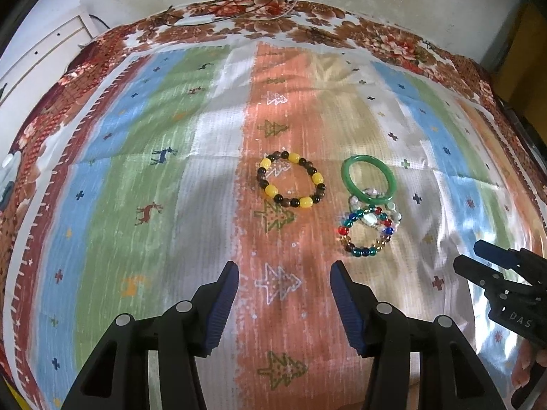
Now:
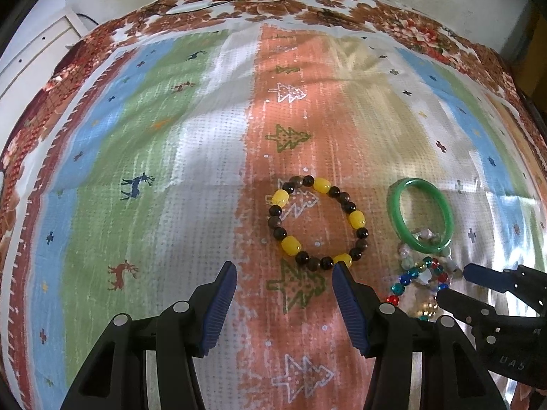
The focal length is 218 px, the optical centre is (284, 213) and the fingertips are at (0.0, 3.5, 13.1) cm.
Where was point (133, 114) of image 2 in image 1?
[156, 107]
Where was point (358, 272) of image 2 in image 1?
[318, 211]
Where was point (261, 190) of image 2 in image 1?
[253, 159]
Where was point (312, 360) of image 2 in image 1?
[285, 269]
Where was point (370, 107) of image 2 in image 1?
[337, 108]
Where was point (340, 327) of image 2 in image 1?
[305, 245]
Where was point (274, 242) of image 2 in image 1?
[260, 189]
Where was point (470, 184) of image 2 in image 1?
[417, 163]
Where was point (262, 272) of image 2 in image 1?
[251, 206]
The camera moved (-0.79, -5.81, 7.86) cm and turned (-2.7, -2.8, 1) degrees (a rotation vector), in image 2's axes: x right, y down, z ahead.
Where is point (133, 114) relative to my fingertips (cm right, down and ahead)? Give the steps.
In image 1: (156, 107)
Lens distortion: too large to triangulate
Depth ~ 20.7 cm
Right of the camera ~ -19.3 cm
Down from the camera ~ -12.8 cm
From the fingertips = (right, down, depth) - fingertips = (-19.3, -12.8, 20.7) - (0.0, 3.5, 13.1) = (-19.3, -16.3, 7.6) cm
Between the fingers? no
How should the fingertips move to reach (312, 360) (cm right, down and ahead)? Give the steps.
In image 1: (285, 269)
Lens distortion: too large to triangulate
Depth ~ 12.2 cm
Right of the camera ~ 1.9 cm
Down from the camera ~ 9.9 cm
From the fingertips = (right, down, depth) - fingertips = (1.9, 9.9, 12.2) - (0.0, 3.5, 13.1) = (1.9, 6.4, -0.9) cm
Between the fingers? no
